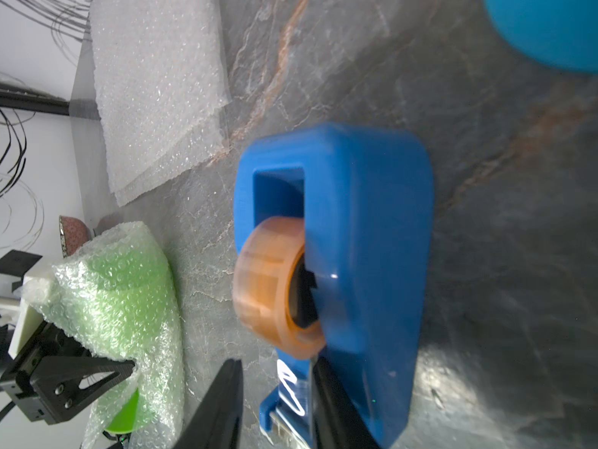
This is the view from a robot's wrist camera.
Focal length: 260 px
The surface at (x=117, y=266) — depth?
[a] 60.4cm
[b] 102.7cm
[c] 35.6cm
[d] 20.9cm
d
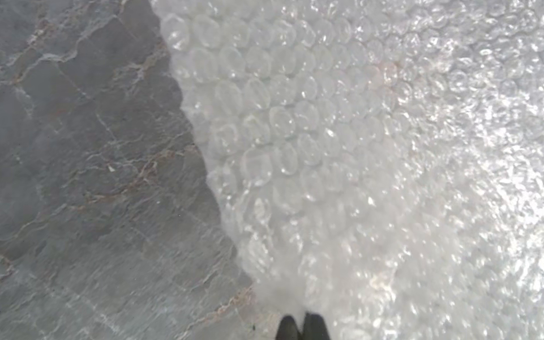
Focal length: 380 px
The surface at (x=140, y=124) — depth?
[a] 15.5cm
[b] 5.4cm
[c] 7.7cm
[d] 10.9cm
a
